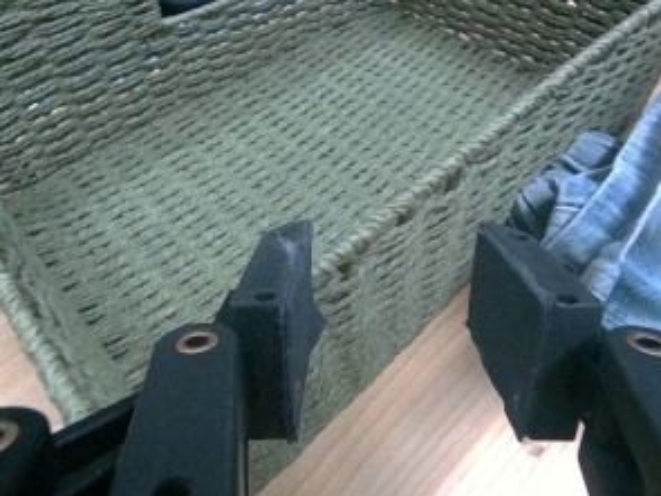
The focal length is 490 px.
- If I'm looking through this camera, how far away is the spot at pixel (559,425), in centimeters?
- Around 8.0 cm.
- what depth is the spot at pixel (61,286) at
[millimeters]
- Looks like 280 mm.
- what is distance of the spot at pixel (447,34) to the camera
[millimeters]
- The camera is 434 mm from the spot at pixel (447,34).
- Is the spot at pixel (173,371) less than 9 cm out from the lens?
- yes
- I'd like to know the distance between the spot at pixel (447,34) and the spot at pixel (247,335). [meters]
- It's about 0.427 m.
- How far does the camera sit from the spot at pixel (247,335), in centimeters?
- It's roughly 7.9 cm from the lens.
